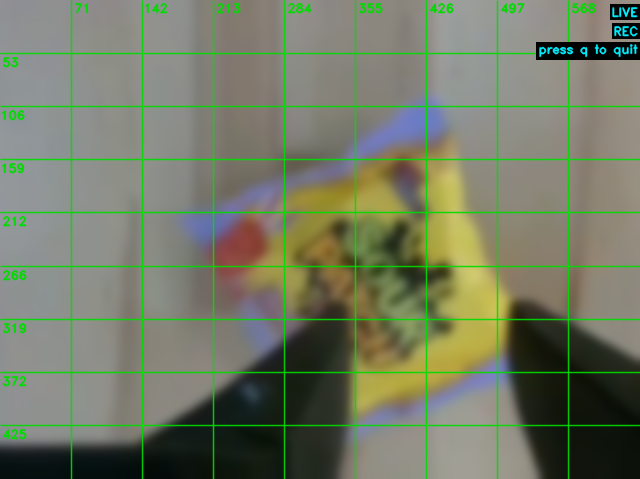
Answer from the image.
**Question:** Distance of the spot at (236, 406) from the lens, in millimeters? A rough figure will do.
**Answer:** Approximately 66 mm

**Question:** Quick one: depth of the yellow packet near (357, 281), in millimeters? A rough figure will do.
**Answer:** Approximately 142 mm

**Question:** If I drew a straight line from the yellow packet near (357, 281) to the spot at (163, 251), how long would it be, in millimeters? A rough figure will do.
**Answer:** Approximately 64 mm

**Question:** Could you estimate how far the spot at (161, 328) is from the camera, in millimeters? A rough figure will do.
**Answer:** Approximately 174 mm

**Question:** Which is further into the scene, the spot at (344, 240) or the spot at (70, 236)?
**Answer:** The spot at (70, 236)

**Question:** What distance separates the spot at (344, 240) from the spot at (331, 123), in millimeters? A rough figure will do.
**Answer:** Approximately 38 mm

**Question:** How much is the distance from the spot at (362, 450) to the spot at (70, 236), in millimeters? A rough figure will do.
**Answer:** Approximately 108 mm

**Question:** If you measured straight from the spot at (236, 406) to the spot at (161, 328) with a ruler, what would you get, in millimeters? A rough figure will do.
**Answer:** Approximately 114 mm

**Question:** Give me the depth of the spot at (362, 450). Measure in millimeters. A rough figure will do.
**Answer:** Approximately 164 mm

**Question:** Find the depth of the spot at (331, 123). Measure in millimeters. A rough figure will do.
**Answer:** Approximately 160 mm

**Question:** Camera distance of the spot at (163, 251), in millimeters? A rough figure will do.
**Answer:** Approximately 172 mm

